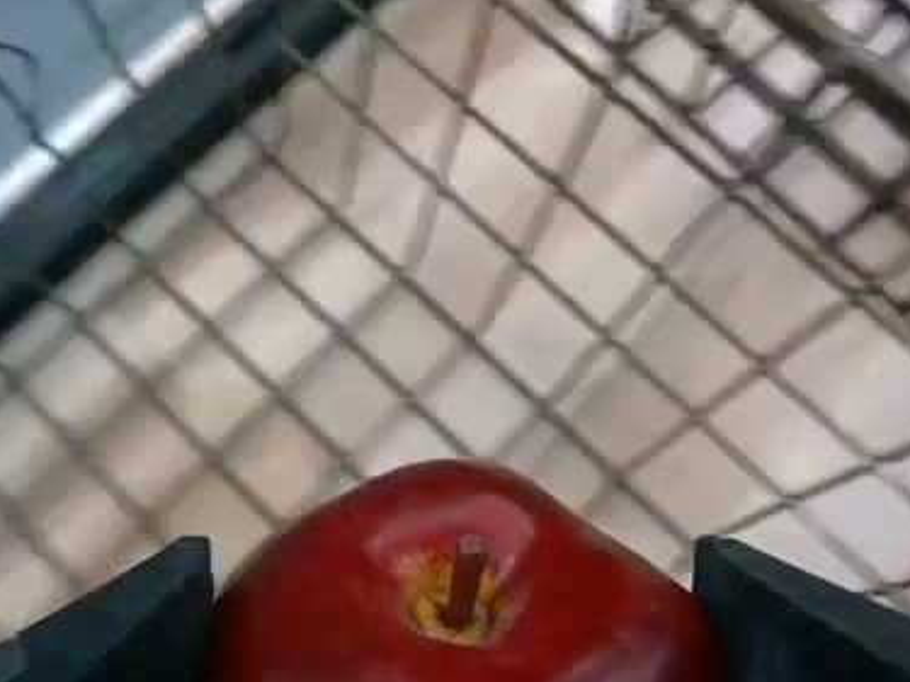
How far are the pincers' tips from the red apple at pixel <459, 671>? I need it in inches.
1.1

